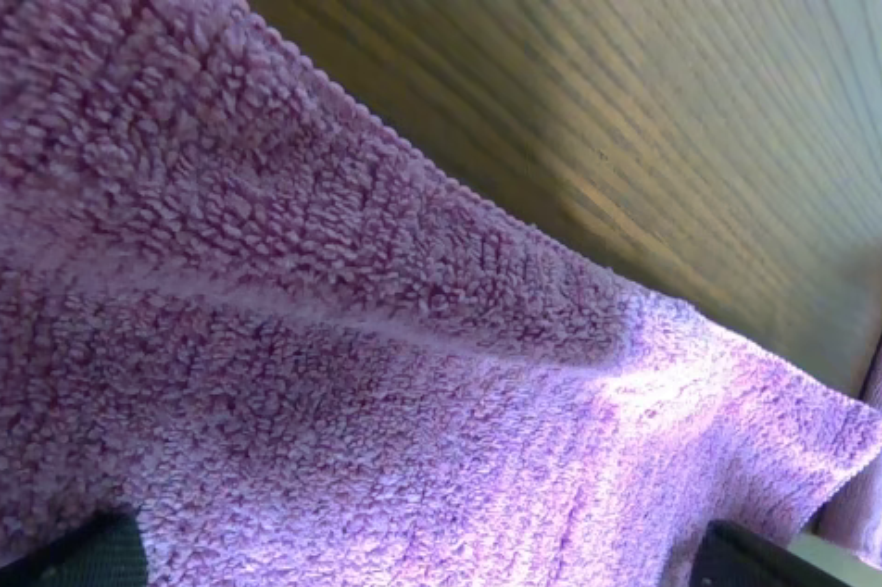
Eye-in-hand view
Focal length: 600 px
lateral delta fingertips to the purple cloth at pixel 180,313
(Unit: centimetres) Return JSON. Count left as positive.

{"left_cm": 3.5}

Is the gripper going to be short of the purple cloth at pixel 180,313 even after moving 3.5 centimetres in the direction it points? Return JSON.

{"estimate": false}

